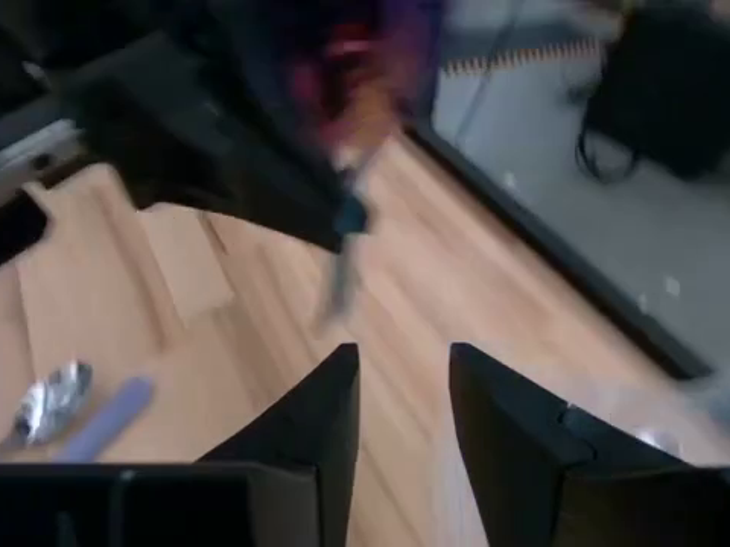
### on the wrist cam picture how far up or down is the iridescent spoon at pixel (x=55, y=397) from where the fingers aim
4.3 in down

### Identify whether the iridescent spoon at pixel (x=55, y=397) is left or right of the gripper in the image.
left

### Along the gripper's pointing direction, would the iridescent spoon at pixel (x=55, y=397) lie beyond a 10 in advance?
nope

